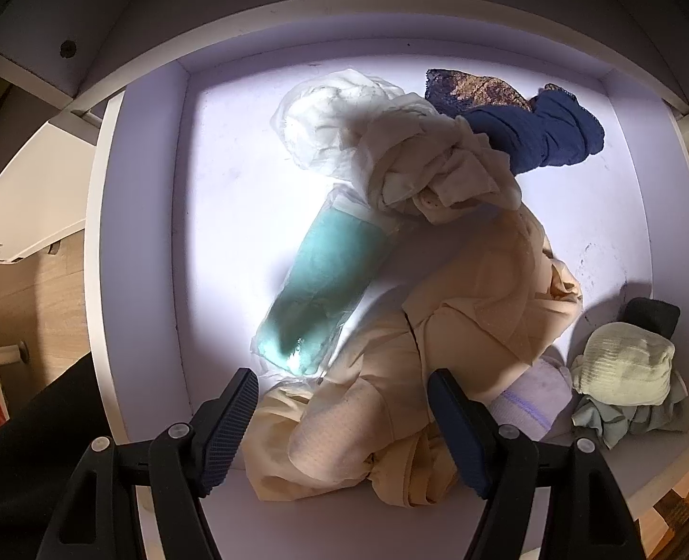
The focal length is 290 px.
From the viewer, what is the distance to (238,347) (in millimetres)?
184

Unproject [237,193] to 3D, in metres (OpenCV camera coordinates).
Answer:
(-0.073, -0.060, 0.186)

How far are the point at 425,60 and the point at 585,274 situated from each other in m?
0.207

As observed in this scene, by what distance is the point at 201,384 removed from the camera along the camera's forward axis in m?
0.184

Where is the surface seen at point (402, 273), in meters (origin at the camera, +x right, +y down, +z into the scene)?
(0.036, -0.004, 0.179)

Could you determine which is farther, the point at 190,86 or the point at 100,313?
the point at 190,86

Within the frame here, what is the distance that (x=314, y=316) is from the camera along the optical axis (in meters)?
0.155

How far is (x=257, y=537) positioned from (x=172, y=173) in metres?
0.256

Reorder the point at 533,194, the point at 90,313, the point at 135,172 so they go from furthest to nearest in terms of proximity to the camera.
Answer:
the point at 533,194
the point at 135,172
the point at 90,313

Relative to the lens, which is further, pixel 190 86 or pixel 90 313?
pixel 190 86

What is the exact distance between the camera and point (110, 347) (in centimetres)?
11.2

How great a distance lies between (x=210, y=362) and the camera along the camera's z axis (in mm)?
184

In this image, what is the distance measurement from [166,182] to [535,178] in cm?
27.2

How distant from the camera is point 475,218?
0.174m

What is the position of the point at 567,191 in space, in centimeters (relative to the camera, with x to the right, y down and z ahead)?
(17.6, -7.2, 17.6)

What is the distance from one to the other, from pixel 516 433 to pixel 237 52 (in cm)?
28.8

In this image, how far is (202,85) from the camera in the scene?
0.186 m

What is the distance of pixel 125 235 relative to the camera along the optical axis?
5.08 inches

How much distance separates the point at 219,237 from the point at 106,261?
0.084 metres

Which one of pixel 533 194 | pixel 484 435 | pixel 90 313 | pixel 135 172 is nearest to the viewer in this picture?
pixel 484 435

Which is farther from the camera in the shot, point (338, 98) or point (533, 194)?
point (533, 194)

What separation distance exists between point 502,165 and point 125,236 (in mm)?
207

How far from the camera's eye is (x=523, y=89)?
0.169 metres
